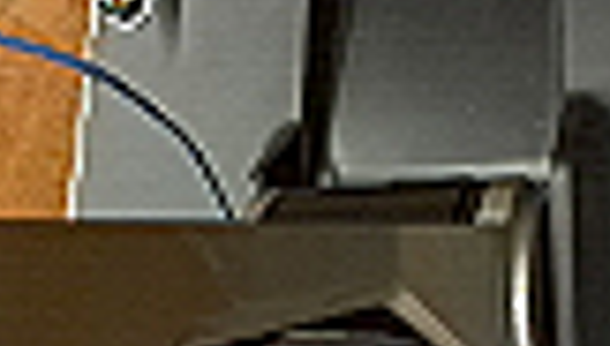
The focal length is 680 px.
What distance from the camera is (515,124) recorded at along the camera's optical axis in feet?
1.417

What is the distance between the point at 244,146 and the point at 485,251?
25.4 cm

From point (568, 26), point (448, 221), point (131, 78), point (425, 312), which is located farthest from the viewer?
point (131, 78)

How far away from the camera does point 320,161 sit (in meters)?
0.511

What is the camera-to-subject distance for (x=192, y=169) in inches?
21.49

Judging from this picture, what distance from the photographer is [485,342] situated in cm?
29.5

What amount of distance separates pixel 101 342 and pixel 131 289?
1.3 cm

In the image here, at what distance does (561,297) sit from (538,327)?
2.8 cm

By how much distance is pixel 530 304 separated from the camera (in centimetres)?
32.9

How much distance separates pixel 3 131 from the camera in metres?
1.121

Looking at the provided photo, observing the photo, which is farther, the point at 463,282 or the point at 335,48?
the point at 335,48

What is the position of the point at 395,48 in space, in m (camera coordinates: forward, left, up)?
(0.506, -0.068, 0.092)

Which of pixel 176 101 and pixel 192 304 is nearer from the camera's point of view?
pixel 192 304

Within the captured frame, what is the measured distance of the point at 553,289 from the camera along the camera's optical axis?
0.354 meters

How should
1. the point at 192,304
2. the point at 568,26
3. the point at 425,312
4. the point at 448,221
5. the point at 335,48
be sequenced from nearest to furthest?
the point at 192,304 < the point at 425,312 < the point at 448,221 < the point at 568,26 < the point at 335,48

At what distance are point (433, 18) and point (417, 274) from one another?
0.280 meters

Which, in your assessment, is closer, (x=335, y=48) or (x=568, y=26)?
(x=568, y=26)

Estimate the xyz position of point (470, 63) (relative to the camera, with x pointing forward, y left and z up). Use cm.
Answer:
(46.5, -11.5, 7.6)

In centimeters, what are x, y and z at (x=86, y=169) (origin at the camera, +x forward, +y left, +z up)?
(60.5, 17.6, 0.2)

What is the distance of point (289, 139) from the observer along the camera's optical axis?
0.503m

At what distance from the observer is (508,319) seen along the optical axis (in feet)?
1.041

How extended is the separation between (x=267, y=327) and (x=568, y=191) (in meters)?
0.235

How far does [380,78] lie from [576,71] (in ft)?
0.524
